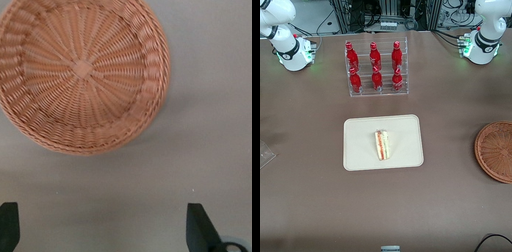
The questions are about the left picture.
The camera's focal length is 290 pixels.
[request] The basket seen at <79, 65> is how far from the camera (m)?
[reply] The distance from the camera to the basket seen at <79, 65> is 0.499 m.
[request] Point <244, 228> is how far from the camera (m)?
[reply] The distance from the camera to point <244, 228> is 0.596 m.
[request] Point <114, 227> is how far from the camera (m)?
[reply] The distance from the camera to point <114, 227> is 0.602 m.
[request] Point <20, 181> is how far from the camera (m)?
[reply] The distance from the camera to point <20, 181> is 0.577 m.
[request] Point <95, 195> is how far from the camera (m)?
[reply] The distance from the camera to point <95, 195> is 0.582 m.
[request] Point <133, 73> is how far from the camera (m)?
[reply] The distance from the camera to point <133, 73> is 0.499 m.
